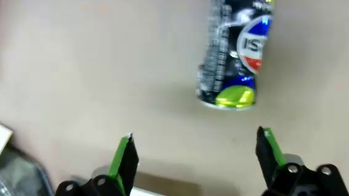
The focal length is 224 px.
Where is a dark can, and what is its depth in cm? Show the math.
Location: (236, 66)
Opposite edges: (207, 31), (266, 40)
Size in the image = sqrt((266 - 207)^2 + (40 - 31)^2) = 60 px
True size ≈ 4.6 cm
Depth = focal length * true size / size in the image = 224 * 4.6 / 60 = 17.2 cm
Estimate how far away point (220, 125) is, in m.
0.23
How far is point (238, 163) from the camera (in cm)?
23.7
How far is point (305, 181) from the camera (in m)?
0.09
